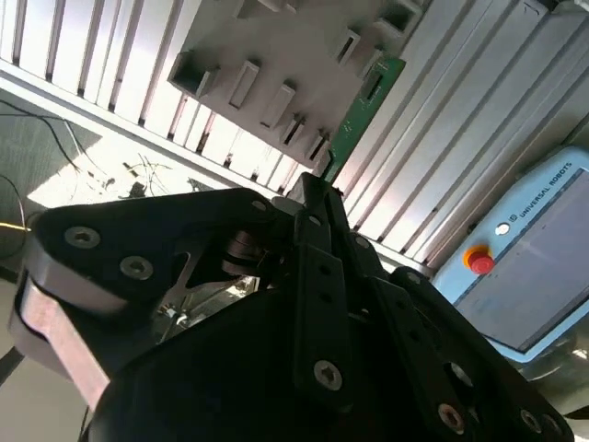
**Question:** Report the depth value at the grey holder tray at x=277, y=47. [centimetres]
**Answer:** 40 cm.

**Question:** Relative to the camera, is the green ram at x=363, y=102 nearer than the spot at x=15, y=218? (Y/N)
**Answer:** Y.

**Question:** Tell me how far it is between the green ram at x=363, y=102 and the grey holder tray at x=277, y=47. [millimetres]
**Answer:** 283 mm.

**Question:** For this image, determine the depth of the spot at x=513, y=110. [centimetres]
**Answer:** 43 cm.

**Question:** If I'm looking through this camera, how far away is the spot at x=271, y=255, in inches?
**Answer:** 5 in.

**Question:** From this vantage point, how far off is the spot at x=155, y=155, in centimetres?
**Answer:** 48 cm.

